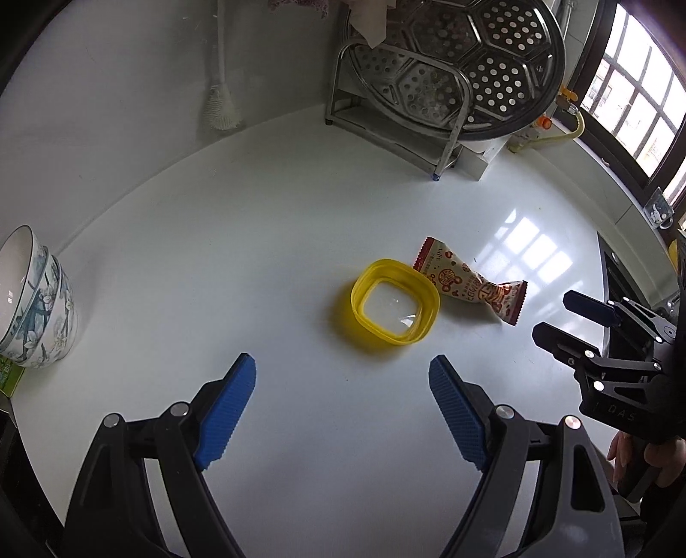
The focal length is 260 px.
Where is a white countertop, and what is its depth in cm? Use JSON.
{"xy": [257, 266], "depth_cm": 23.3}
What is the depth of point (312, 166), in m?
0.322
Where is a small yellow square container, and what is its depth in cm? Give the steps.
Location: (395, 301)
Edges: (358, 278), (431, 326)
Apparent size = sqrt((431 - 358)^2 + (326 - 278)^2) = 87 px
True size: about 7.6 cm
Depth = focal length * true size / apparent size = 260 * 7.6 / 87 = 22.7 cm
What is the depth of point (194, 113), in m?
0.220
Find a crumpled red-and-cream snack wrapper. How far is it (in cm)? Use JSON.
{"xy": [471, 285], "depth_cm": 22.2}
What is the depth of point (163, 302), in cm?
20.0
